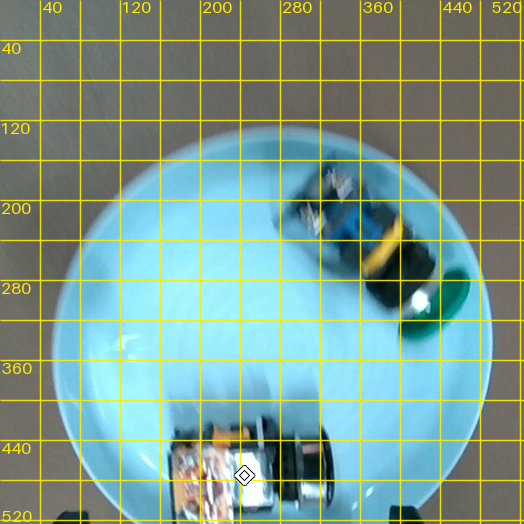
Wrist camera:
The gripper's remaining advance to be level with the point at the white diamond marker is 1.8 inches.
